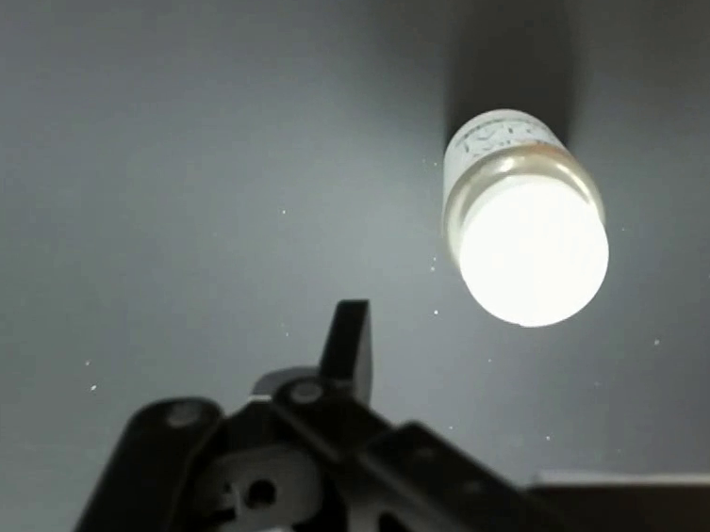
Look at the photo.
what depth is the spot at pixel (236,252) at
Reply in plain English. The estimated depth of the spot at pixel (236,252) from the camera is 31.1 centimetres.
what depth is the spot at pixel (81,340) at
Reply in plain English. The estimated depth of the spot at pixel (81,340) from the camera is 33.7 centimetres.
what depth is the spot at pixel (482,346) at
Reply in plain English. The estimated depth of the spot at pixel (482,346) from the camera is 31.4 centimetres.
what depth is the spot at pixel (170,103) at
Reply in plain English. The estimated depth of the spot at pixel (170,103) from the camera is 29.0 centimetres.
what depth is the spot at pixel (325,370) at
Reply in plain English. The estimated depth of the spot at pixel (325,370) from the camera is 12.6 centimetres.
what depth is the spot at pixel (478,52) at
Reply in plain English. The estimated depth of the spot at pixel (478,52) from the camera is 26.7 centimetres.
